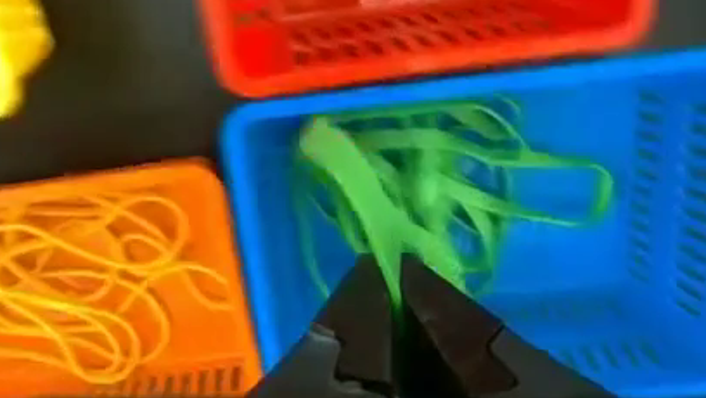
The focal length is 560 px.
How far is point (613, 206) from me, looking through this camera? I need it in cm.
22.3
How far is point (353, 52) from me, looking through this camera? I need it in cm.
16.4
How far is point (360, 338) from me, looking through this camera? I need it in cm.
7.2
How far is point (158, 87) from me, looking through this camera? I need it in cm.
20.2
